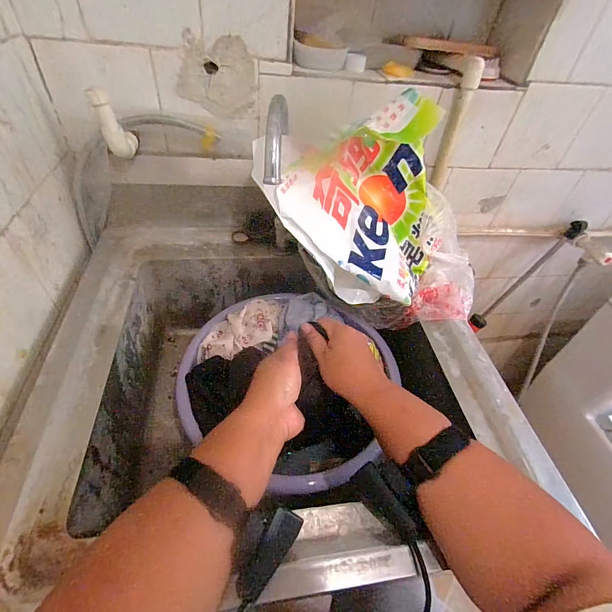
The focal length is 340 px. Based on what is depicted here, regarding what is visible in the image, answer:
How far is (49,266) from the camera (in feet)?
1.63

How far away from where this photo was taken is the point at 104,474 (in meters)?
0.42

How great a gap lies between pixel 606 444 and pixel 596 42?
0.82 m

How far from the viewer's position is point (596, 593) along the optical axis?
0.25m

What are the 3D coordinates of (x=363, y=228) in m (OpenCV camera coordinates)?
(0.089, -0.121, 0.536)

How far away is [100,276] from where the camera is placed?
531mm

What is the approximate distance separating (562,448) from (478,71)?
0.94m

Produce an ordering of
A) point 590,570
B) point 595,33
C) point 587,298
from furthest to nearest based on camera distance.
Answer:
point 587,298 → point 595,33 → point 590,570

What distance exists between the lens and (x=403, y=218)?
0.57 meters

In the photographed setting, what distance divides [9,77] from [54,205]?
15.9 centimetres

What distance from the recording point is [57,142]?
20.37 inches

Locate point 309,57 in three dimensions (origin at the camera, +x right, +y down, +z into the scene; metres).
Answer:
(0.006, -0.380, 0.522)

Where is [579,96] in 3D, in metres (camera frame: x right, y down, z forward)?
(0.462, -0.354, 0.577)

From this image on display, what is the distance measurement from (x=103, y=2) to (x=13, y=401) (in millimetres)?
514

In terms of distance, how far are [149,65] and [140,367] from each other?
455 millimetres

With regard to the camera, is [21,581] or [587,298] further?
[587,298]

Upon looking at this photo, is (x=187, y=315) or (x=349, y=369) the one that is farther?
(x=187, y=315)

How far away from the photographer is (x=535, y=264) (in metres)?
0.83

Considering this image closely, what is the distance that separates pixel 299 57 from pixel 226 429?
1.751 ft

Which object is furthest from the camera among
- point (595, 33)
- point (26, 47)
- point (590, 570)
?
point (595, 33)

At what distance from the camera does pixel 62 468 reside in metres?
0.35

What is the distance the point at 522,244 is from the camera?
2.670 feet

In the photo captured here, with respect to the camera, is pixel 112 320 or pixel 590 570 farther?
pixel 112 320
